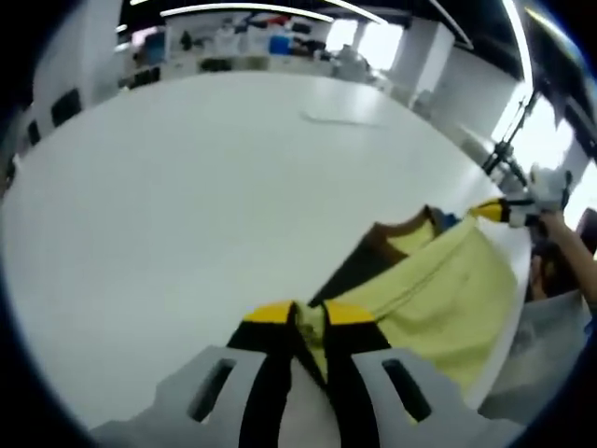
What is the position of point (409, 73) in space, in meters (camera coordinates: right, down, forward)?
(2.164, -3.048, 2.922)

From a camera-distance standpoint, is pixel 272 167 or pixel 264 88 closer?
pixel 272 167

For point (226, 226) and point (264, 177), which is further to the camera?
point (264, 177)

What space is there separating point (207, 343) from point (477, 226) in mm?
416

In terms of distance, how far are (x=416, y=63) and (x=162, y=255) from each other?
4730mm

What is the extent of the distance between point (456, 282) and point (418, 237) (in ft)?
0.260

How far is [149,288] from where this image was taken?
0.123m

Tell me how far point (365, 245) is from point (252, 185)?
0.468ft

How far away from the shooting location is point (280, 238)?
18.8 centimetres

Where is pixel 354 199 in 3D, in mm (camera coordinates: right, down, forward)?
(62, -25, 248)

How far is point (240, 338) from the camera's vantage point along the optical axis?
0.072m

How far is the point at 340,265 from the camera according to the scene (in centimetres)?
17.7

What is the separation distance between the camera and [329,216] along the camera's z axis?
8.66 inches

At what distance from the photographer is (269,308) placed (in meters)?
0.099

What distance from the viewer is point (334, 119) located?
1.368 feet

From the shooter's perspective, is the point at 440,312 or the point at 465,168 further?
the point at 465,168

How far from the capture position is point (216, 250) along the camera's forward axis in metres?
0.164

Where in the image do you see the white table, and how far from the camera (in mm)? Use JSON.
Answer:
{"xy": [187, 233], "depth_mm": 167}
